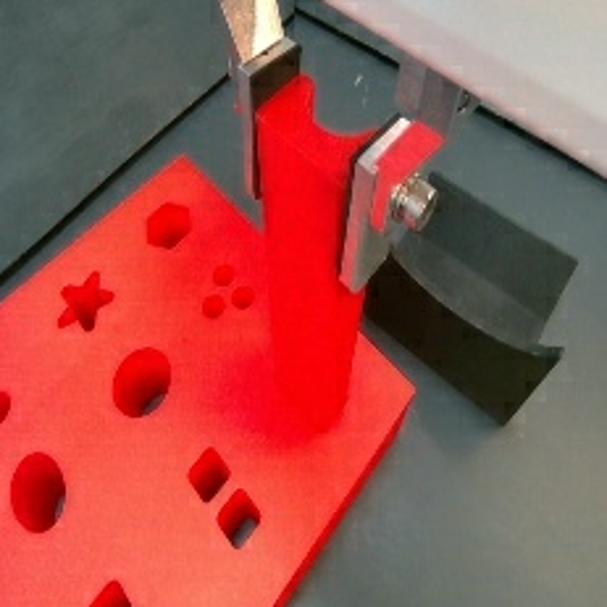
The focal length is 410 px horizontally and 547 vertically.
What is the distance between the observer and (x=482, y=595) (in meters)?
0.247

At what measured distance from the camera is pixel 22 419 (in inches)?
9.20

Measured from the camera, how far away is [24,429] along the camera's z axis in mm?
231

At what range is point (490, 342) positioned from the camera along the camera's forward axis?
0.258 metres

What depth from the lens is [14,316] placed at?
263 mm

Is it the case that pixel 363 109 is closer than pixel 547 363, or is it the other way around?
pixel 547 363

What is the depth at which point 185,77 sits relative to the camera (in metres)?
0.424

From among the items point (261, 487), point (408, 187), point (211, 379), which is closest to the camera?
point (408, 187)

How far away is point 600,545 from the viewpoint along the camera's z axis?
10.25 inches

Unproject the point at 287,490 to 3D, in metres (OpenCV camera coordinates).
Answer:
(-0.009, 0.075, 0.221)

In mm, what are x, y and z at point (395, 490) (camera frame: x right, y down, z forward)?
(60, 91, 271)

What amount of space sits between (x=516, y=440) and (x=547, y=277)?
3.81 inches

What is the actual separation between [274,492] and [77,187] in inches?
11.21

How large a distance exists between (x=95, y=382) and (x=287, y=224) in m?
0.167

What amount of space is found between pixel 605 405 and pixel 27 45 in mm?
499

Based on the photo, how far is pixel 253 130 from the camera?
13.5 cm

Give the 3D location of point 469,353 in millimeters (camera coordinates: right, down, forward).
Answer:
(109, 25, 274)

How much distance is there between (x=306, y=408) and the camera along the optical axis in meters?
0.224

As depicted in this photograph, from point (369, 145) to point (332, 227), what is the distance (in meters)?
0.026

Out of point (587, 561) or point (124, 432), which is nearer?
point (124, 432)

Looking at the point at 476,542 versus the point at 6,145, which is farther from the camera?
the point at 6,145

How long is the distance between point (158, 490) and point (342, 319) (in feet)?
0.415

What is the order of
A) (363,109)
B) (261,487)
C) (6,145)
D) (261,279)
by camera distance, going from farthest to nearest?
1. (363,109)
2. (6,145)
3. (261,279)
4. (261,487)
